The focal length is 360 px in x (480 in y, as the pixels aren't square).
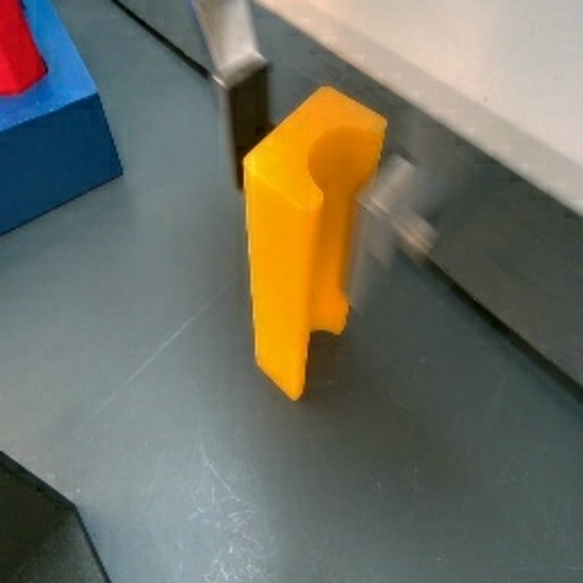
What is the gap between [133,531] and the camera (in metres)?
0.155

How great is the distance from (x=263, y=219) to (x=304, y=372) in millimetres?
72

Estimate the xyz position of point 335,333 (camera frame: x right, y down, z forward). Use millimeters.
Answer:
(29, 18, 203)

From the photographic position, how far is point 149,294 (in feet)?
0.700

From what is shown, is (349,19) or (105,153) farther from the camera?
(105,153)

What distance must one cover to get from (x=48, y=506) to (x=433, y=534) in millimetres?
161

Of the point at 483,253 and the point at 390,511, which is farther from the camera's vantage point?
the point at 483,253

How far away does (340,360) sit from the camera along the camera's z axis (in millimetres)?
195

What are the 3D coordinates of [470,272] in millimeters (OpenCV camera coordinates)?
(108, -8, 206)

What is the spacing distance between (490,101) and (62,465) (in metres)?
0.197

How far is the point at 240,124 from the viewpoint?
140mm

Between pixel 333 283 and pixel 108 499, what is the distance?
12.9 centimetres

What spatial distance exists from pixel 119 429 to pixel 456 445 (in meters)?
0.167

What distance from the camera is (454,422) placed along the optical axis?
0.180 metres

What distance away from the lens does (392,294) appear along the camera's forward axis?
0.216 m

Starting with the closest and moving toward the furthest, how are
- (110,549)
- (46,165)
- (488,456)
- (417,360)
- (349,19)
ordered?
(349,19), (110,549), (488,456), (417,360), (46,165)

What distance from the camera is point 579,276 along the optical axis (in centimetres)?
18.0

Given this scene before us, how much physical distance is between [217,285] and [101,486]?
9.9 cm

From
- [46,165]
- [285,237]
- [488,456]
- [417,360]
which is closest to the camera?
[285,237]

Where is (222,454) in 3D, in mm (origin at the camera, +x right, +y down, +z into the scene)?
(-30, 59, 171)

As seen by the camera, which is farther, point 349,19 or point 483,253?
point 483,253

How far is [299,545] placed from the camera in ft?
0.503

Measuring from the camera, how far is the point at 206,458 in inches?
6.69
